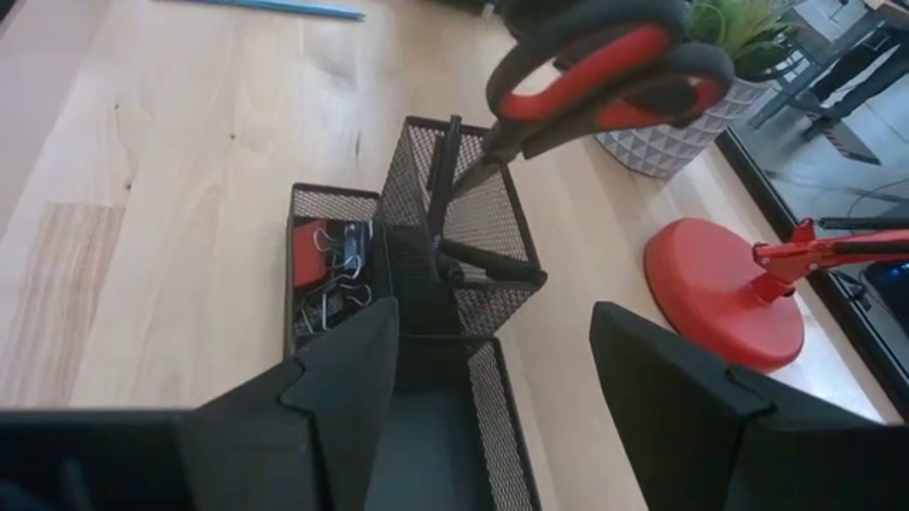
(1) If this photo were rotated a quarter turn anticlockwise, which part would the scissors end up in, bottom or top?
Solution: Top.
(2) Seen from the camera, would moving leftward make the gripper's sideways miss of the red desk lamp worse?
Solution: Yes.
(3) As seen from the camera, a string stretched from the gripper to the red desk lamp would run in which direction, left or right?
Solution: Right.
